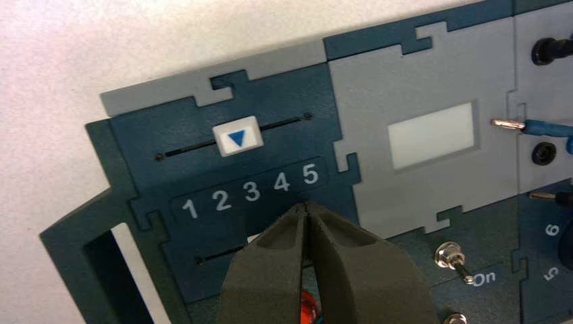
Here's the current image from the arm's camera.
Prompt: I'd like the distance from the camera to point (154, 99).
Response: Close to 12.4 cm.

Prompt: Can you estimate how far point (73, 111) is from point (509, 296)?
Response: It's about 27.0 cm.

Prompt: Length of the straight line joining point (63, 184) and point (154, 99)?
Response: approx 6.2 cm

